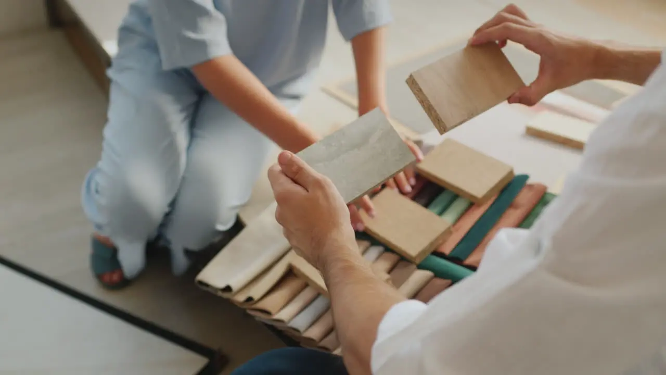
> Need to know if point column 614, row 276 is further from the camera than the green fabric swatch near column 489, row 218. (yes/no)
no
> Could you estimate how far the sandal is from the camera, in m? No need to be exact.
It's 1.4 m away.
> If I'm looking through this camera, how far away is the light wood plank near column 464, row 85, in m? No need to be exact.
Depth: 1.0 m.
